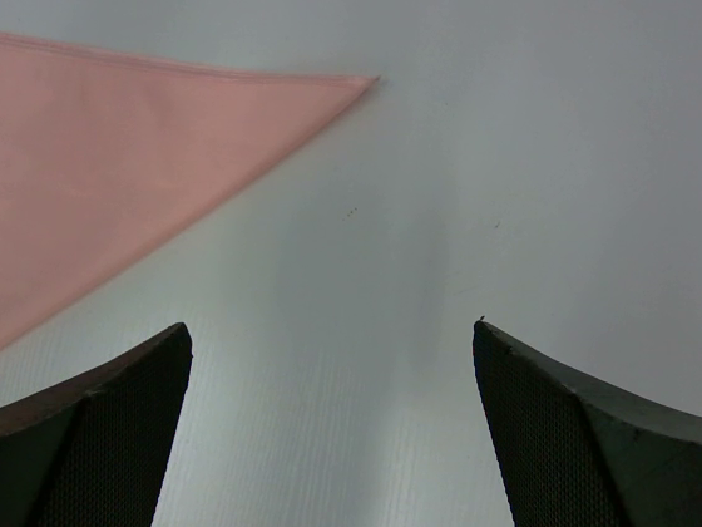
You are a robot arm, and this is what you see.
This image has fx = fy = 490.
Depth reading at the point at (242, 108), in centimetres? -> Roughly 36.8cm
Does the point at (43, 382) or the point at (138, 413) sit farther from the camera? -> The point at (43, 382)
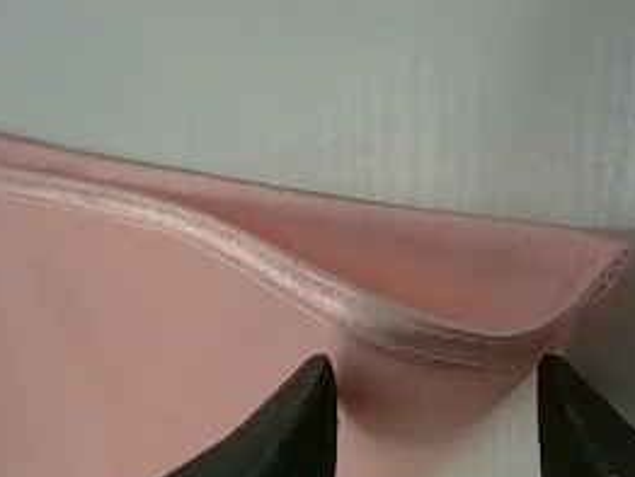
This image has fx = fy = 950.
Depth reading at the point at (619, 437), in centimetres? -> Roughly 10.3cm
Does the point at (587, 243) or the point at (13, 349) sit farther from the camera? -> The point at (13, 349)
